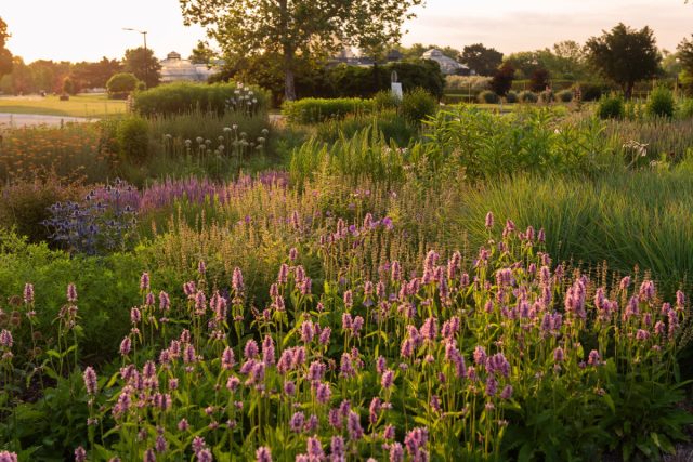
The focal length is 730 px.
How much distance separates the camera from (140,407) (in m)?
3.01

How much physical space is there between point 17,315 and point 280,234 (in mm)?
2524

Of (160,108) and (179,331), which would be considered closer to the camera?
(179,331)

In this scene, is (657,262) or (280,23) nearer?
(657,262)

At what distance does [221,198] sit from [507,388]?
6.31m

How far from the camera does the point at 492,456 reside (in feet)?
10.5

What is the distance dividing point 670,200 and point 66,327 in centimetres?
504

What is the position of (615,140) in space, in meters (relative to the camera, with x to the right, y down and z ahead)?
(3.87, -1.31, 10.48)

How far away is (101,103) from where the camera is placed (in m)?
57.7

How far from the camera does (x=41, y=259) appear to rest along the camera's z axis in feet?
19.9

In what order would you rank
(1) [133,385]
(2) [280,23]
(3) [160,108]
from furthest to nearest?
(2) [280,23], (3) [160,108], (1) [133,385]

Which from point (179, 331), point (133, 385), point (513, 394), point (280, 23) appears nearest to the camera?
point (133, 385)

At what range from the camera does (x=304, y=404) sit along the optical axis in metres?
2.95

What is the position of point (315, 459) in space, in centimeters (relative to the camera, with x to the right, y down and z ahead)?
(-9, 66, 209)

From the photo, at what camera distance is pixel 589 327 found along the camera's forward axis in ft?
15.8

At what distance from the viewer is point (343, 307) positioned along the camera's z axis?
15.8 feet

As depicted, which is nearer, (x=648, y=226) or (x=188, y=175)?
(x=648, y=226)

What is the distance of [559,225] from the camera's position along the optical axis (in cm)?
573

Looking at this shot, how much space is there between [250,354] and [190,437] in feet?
1.98

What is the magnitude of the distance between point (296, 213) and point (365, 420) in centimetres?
217

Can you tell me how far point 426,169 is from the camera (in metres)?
8.98

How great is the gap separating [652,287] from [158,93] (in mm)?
18529

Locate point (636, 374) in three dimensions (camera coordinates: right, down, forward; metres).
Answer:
(1.52, 0.75, 3.82)
